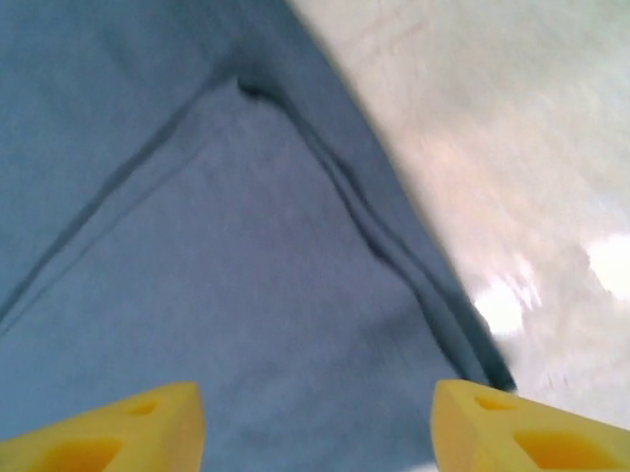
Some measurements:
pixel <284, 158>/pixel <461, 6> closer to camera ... Pixel <461, 6>
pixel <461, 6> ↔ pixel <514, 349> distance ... 0.103m
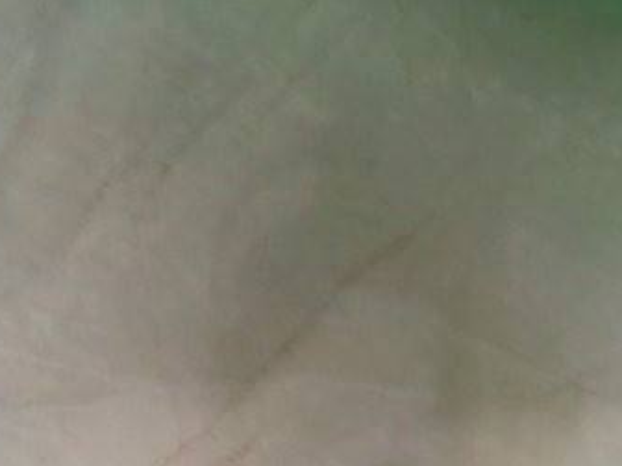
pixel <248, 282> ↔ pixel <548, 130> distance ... 0.048m
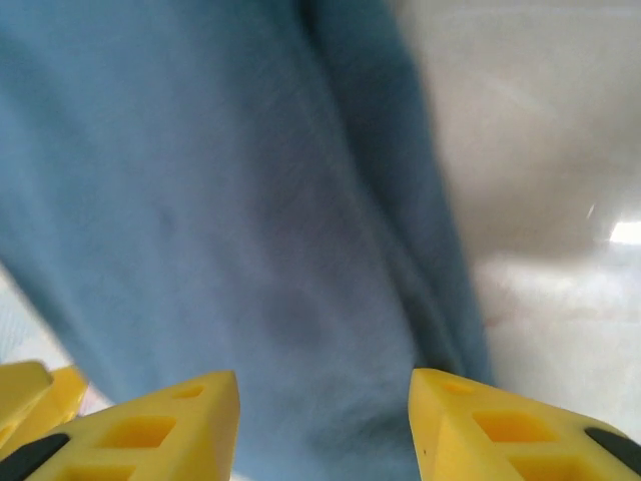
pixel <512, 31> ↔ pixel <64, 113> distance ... 0.135m
